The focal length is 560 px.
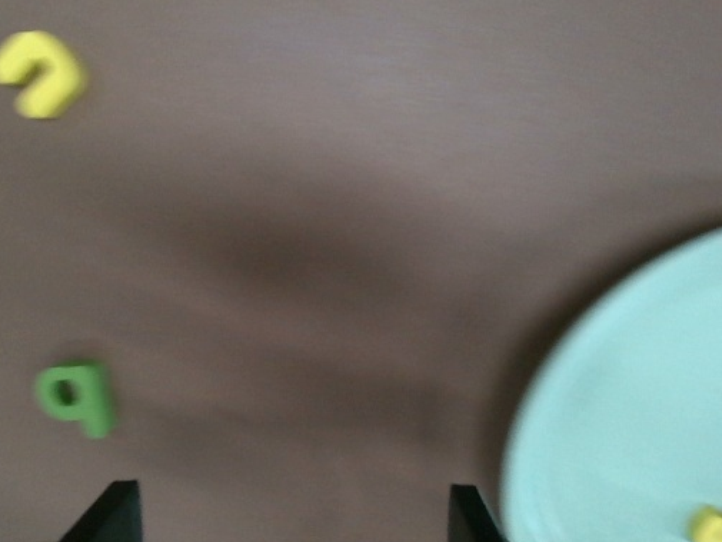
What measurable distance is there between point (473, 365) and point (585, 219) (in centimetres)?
6.9

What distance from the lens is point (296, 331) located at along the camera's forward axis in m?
0.216

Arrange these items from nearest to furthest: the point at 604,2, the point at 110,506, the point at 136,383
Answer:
the point at 110,506
the point at 604,2
the point at 136,383

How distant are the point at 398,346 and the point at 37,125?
0.158 m

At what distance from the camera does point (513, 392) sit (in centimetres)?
22.2

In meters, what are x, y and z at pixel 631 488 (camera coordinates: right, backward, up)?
(0.112, -0.228, -0.090)

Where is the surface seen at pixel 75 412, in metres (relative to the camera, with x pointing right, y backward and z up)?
(-0.116, -0.215, -0.057)

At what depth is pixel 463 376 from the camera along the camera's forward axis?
0.220m

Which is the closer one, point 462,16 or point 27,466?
point 462,16

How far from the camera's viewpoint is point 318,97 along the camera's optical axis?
0.648 ft

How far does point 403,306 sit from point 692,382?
0.382 ft

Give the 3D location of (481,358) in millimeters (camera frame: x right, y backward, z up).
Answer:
(47, -218, -34)

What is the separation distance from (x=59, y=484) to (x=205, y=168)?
0.154 meters

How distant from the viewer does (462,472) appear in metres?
0.230

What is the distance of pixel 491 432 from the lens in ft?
0.740

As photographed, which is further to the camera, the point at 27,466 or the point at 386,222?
the point at 27,466

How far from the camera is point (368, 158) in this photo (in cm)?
20.2

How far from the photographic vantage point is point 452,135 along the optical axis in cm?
20.0

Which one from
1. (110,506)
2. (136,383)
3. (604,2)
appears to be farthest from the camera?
(136,383)

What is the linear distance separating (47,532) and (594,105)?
286mm

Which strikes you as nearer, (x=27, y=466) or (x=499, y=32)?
(x=499, y=32)

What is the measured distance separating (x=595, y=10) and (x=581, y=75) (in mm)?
20

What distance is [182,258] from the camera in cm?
21.0
